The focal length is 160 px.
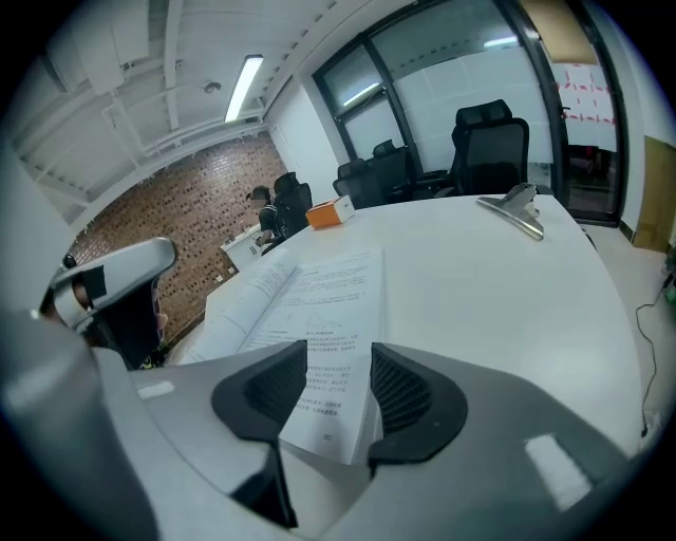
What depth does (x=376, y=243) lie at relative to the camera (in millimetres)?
290

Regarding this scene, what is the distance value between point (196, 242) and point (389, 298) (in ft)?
9.511

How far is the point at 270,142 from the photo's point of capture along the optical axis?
2.503 metres

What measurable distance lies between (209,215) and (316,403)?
293.4 centimetres

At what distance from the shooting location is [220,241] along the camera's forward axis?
2212 millimetres

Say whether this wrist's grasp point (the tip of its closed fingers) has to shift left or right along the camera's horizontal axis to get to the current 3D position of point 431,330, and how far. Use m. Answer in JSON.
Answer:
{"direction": "right", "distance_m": 0.085}

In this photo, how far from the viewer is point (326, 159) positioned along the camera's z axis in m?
2.084

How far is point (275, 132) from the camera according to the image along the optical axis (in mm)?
2331

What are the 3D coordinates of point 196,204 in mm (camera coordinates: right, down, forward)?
(-2182, -909, 1889)

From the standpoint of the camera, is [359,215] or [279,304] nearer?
[279,304]

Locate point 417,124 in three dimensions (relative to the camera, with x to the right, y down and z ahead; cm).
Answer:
(90.6, -159.6, 136.1)

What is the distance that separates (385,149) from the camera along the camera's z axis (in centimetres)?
162.9

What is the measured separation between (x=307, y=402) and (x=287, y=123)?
3206mm

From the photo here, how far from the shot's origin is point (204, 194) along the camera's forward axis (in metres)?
1.941

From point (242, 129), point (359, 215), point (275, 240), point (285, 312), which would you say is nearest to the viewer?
point (285, 312)

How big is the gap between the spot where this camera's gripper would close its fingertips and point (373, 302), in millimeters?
80

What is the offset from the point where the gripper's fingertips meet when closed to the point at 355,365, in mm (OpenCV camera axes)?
(21, 32, 12)

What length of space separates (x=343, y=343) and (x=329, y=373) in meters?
0.030

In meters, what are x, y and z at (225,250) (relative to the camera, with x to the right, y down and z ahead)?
(-1.675, -0.185, 2.067)

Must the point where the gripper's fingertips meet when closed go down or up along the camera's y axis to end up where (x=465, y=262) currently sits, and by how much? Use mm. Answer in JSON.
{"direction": "up", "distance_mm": 54}

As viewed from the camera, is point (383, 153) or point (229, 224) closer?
point (383, 153)

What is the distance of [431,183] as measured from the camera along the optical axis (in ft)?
3.903

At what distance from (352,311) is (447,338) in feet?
0.323

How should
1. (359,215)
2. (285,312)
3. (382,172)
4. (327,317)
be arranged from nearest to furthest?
(327,317), (285,312), (359,215), (382,172)

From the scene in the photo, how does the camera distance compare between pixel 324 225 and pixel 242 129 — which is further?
pixel 242 129

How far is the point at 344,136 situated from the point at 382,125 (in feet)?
2.001

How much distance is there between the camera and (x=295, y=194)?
1.428 m
